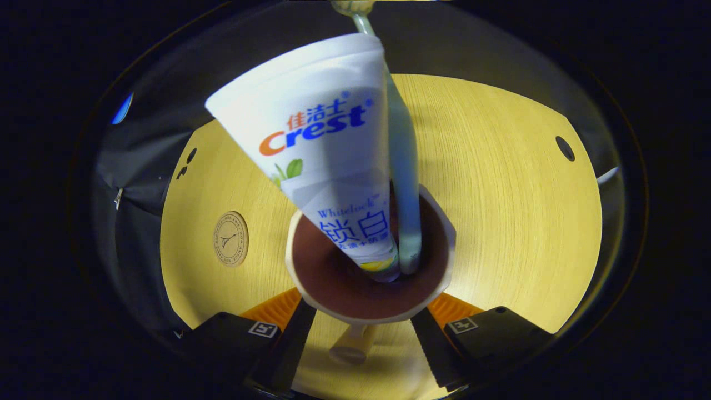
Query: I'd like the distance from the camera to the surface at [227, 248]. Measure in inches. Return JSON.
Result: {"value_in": 8.3}
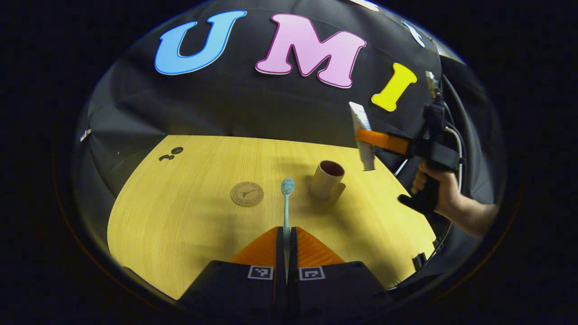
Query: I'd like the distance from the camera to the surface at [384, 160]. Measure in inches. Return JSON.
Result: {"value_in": 30.9}
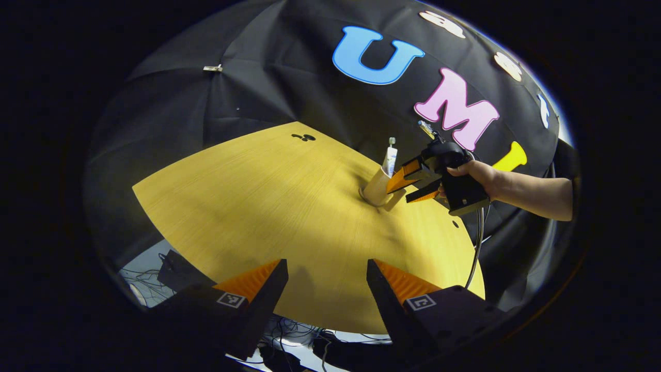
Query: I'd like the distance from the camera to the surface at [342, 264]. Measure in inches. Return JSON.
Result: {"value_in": 10.0}
